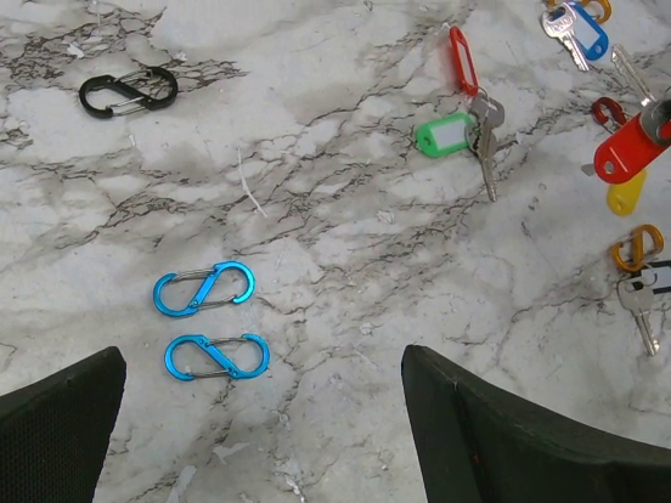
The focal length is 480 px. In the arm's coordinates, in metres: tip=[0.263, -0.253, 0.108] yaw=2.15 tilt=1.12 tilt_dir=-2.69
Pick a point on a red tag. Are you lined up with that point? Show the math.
Red tag: at (629, 151)
Going straight down, the gripper lands at: (223, 376)
Offset right in the image ≈ 0.175 m
Offset up in the image ≈ 0.099 m
Image right, in the arm's axes = (cos(yaw), sin(yaw)) = (cos(2.15), sin(2.15)) = (-0.547, 0.837)
Image up, in the arm's axes = (-sin(yaw), cos(yaw)) = (-0.837, -0.547)
Move = offset right · image right + offset up · image up = 0.175 · (-0.547, 0.837) + 0.099 · (-0.837, -0.547) = (-0.179, 0.092) m
Target = tip + move = (0.263, -0.253) + (-0.179, 0.092) = (0.084, -0.161) m
Distance to move = √((-0.179)² + 0.092²) = 0.201 m
Lined up (within 0.02 m)? 0.201 ≥ 0.02, so no
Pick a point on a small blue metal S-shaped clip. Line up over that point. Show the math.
Small blue metal S-shaped clip: at (210, 276)
Going straight down, the gripper lands at: (223, 376)
Offset right in the image ≈ -0.008 m
Offset up in the image ≈ 0.050 m
Image right, in the arm's axes = (cos(yaw), sin(yaw)) = (cos(2.15), sin(2.15)) = (-0.547, 0.837)
Image up, in the arm's axes = (-sin(yaw), cos(yaw)) = (-0.837, -0.547)
Move = offset right · image right + offset up · image up = -0.008 · (-0.547, 0.837) + 0.050 · (-0.837, -0.547) = (-0.037, -0.034) m
Target = tip + move = (0.263, -0.253) + (-0.037, -0.034) = (0.226, -0.287) m
Distance to move = √((-0.037)² + (-0.034)²) = 0.050 m
Lined up before moving (within 0.02 m)? 0.050 ≥ 0.02, so no
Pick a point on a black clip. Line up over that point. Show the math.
Black clip: at (105, 82)
Going straight down, the gripper lands at: (223, 376)
Offset right in the image ≈ -0.066 m
Offset up in the image ≈ 0.151 m
Image right, in the arm's axes = (cos(yaw), sin(yaw)) = (cos(2.15), sin(2.15)) = (-0.547, 0.837)
Image up, in the arm's axes = (-sin(yaw), cos(yaw)) = (-0.837, -0.547)
Move = offset right · image right + offset up · image up = -0.066 · (-0.547, 0.837) + 0.151 · (-0.837, -0.547) = (-0.090, -0.138) m
Target = tip + move = (0.263, -0.253) + (-0.090, -0.138) = (0.173, -0.391) m
Distance to move = √((-0.090)² + (-0.138)²) = 0.165 m
Lined up before moving (within 0.02 m)? 0.165 ≥ 0.02, so no
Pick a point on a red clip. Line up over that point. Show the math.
Red clip: at (467, 73)
Going straight down, the gripper lands at: (223, 376)
Offset right in the image ≈ 0.155 m
Offset up in the image ≈ 0.199 m
Image right, in the arm's axes = (cos(yaw), sin(yaw)) = (cos(2.15), sin(2.15)) = (-0.547, 0.837)
Image up, in the arm's axes = (-sin(yaw), cos(yaw)) = (-0.837, -0.547)
Move = offset right · image right + offset up · image up = 0.155 · (-0.547, 0.837) + 0.199 · (-0.837, -0.547) = (-0.251, 0.021) m
Target = tip + move = (0.263, -0.253) + (-0.251, 0.021) = (0.012, -0.232) m
Distance to move = √((-0.251)² + 0.021²) = 0.252 m
Lined up before moving (within 0.02 m)? 0.252 ≥ 0.02, so no
